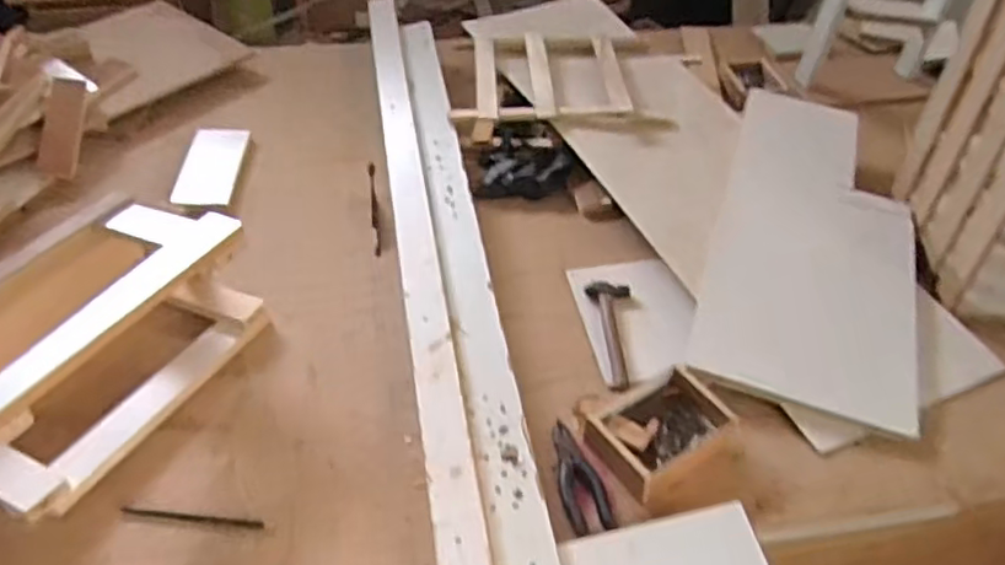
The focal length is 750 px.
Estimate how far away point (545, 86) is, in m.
1.352
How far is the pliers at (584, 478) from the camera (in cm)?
84.3
